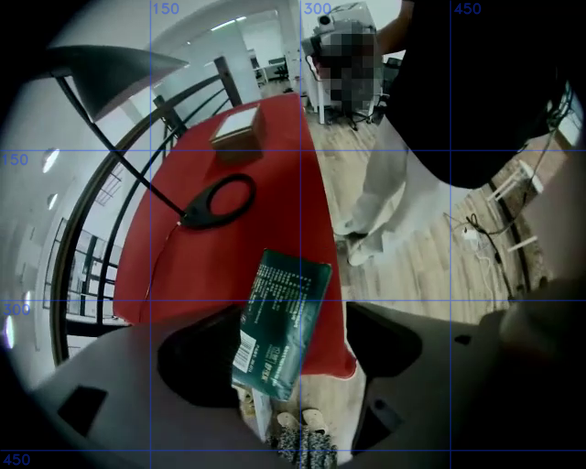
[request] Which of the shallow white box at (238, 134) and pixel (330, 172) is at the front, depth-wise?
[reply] The shallow white box at (238, 134).
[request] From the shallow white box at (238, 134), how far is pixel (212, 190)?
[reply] 160 millimetres.
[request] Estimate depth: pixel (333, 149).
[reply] 1416 millimetres.
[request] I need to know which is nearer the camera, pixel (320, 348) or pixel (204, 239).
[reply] Pixel (320, 348).
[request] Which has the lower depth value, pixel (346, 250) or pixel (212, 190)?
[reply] Pixel (212, 190).
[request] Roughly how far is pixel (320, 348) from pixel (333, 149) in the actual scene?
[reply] 1751 millimetres.
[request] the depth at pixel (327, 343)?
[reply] 174 millimetres.
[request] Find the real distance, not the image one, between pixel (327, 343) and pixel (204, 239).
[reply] 313 millimetres.
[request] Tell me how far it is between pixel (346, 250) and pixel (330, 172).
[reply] 796 millimetres.
